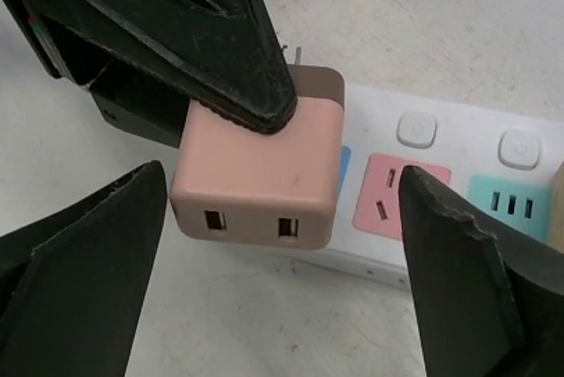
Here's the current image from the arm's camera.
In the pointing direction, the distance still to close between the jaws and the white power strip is 57mm.
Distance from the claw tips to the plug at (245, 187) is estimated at 21mm.
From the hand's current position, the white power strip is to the right.
